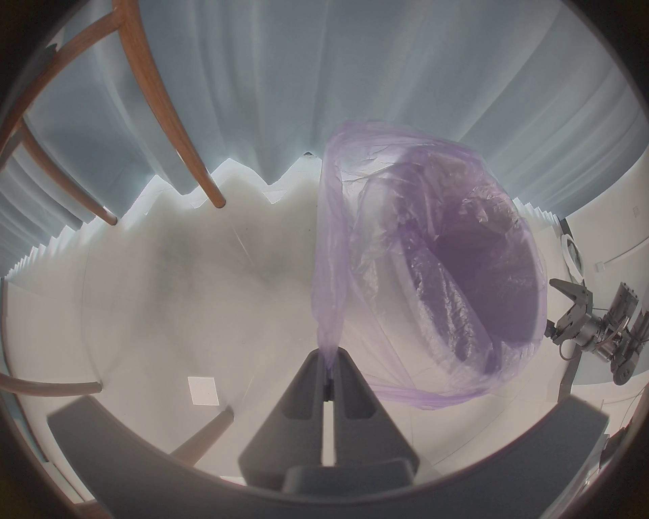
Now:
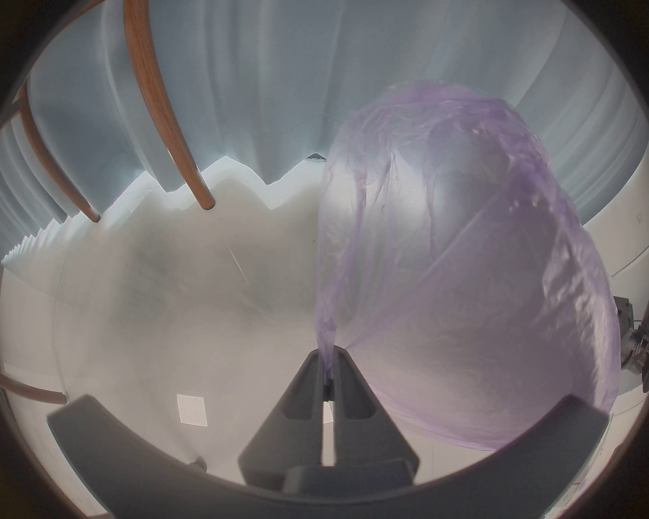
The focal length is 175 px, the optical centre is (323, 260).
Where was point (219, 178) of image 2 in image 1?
[225, 177]
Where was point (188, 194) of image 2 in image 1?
[201, 193]
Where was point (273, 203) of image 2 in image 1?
[275, 198]
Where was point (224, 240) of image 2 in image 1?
[236, 232]
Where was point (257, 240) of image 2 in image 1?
[263, 231]
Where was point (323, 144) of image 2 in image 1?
[315, 144]
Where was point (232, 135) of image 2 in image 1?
[235, 142]
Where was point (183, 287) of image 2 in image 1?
[206, 273]
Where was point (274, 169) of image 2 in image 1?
[274, 172]
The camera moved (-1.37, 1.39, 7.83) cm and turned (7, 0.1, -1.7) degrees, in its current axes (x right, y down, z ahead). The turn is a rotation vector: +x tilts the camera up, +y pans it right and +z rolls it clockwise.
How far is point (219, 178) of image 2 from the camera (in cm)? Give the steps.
Same point in image 1: (225, 177)
Lens distortion: too large to triangulate
Depth ≈ 34.6 cm
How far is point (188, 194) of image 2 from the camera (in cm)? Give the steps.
Same point in image 1: (201, 193)
Lens distortion: too large to triangulate
Depth ≈ 31.6 cm
